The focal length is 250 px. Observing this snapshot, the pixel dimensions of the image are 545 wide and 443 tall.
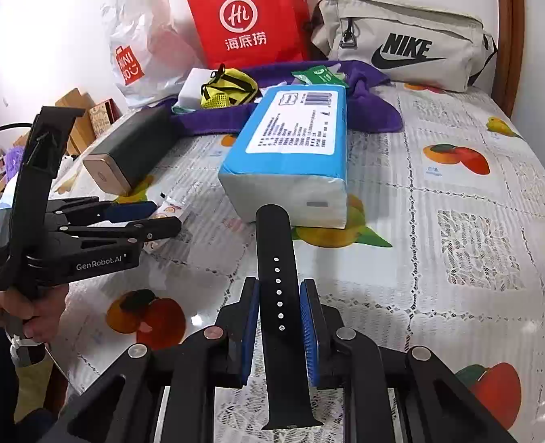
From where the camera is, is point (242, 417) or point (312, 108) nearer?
point (242, 417)

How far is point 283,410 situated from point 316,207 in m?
0.131

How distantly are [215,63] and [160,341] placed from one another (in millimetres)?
560

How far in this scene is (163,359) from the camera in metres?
0.067

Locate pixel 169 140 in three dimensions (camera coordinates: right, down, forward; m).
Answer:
(-0.149, -0.117, 0.324)

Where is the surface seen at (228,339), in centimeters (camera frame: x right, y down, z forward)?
(-1.5, 4.0, 7.6)

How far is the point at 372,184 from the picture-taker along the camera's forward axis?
212 mm

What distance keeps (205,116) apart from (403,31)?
1.223 ft

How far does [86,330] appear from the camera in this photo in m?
0.162

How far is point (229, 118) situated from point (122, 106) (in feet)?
2.546

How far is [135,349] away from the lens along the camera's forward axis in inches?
2.49

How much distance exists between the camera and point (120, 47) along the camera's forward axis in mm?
387

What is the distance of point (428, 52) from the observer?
11.76 inches

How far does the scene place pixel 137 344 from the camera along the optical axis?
0.066 metres

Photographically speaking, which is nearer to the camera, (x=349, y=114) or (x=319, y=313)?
(x=319, y=313)

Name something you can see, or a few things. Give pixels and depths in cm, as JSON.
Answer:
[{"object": "black perforated rubber watch strap", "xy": [277, 299], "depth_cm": 11.8}]

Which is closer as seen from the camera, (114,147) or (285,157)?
(285,157)

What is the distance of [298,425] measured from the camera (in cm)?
7.8
